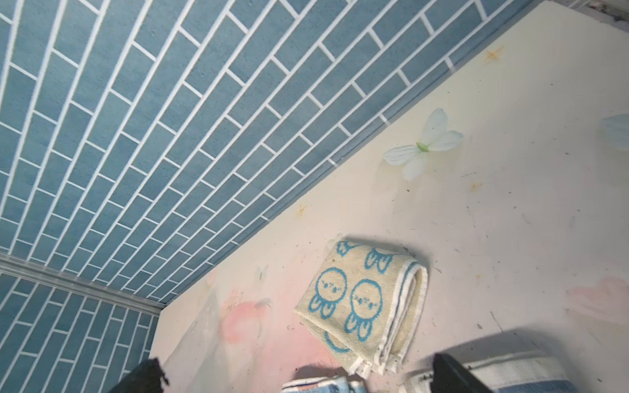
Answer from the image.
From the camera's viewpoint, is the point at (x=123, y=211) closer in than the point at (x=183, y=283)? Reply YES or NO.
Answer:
YES
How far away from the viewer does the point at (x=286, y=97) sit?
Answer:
Roughly 48.3 centimeters
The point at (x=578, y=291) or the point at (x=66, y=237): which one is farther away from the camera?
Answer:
The point at (x=66, y=237)
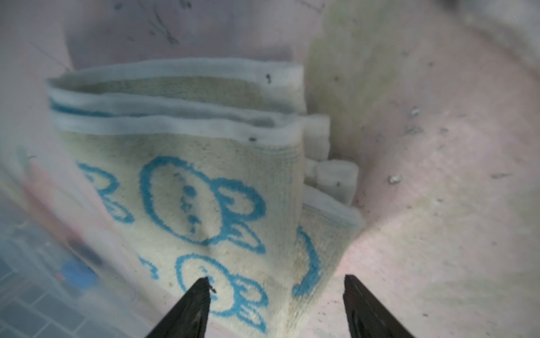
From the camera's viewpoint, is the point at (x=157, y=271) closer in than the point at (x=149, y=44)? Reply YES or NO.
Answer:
NO
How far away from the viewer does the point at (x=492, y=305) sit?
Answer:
Roughly 9.3 centimeters
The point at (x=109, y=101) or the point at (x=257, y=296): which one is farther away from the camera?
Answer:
The point at (x=257, y=296)
